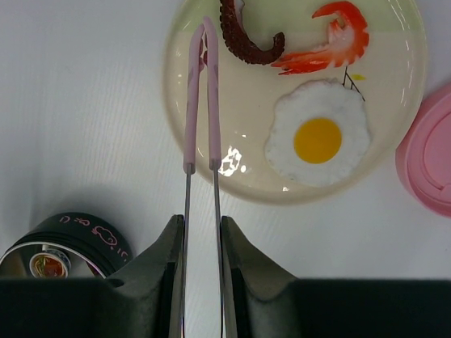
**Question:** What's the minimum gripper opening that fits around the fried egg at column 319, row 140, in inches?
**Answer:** 3.3 inches

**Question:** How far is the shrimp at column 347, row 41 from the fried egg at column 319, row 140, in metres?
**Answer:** 0.078 metres

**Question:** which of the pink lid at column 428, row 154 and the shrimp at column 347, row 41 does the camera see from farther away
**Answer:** the pink lid

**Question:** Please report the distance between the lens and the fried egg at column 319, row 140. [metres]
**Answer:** 0.267 metres

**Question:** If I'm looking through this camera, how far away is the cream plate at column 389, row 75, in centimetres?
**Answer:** 25.0 centimetres

